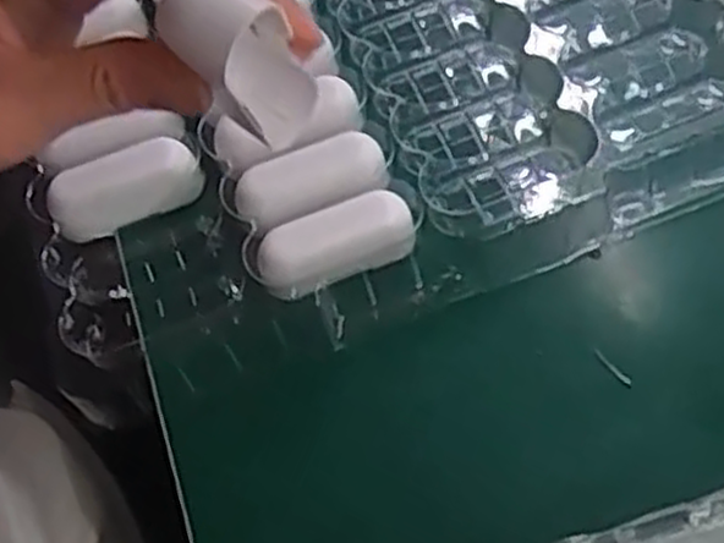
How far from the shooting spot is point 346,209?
364 mm

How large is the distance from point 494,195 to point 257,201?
98mm

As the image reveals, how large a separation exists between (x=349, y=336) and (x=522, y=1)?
0.17 metres

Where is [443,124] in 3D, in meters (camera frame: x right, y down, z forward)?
(0.035, -0.063, 0.396)

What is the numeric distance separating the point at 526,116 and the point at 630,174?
50 mm

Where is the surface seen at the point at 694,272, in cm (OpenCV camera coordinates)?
(13.2, 0.0, 36.9)

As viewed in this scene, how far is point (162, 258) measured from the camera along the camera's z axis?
1.280ft

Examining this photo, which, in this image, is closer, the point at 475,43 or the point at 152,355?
the point at 152,355

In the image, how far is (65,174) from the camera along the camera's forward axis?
0.38 metres

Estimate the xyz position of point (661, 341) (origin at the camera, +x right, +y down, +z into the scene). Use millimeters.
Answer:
(117, 28, 364)

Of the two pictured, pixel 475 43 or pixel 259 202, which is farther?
pixel 475 43

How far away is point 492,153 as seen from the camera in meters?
0.39

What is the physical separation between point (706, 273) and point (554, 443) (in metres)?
0.09

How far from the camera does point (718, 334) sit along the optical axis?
0.36 m

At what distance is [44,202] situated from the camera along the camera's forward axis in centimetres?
37.7

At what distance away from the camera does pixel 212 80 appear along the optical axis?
22.4 cm

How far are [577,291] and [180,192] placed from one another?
168 millimetres

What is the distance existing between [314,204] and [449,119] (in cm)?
7.4

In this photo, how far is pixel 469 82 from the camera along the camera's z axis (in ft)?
1.33

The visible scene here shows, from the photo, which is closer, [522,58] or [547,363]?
[547,363]

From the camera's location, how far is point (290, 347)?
0.36m
